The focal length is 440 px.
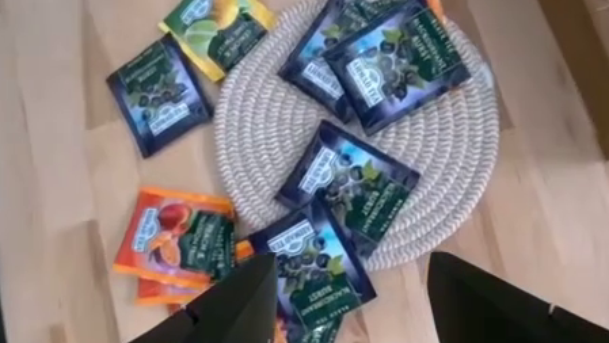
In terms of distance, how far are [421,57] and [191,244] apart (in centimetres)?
19.9

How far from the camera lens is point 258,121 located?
319 mm

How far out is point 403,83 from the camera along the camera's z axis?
0.287m

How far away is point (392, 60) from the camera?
0.289m

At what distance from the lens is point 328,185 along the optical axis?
0.966ft

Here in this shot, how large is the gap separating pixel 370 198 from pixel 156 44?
0.204m

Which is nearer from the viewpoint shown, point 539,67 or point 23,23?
point 539,67

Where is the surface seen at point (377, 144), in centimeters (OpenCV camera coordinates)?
(5.0, -1.8, 29.8)

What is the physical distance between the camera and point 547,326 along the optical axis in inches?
2.54

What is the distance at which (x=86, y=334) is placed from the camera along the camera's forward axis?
0.323m

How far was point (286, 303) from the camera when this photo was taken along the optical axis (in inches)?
11.42

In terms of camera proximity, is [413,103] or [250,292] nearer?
[250,292]

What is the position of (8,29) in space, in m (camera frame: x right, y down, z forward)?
(-0.248, -0.119, 0.380)

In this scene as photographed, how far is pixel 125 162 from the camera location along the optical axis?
0.340 m

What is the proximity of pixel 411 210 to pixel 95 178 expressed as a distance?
9.40 inches

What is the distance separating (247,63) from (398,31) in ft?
0.360

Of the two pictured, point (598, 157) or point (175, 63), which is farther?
point (175, 63)
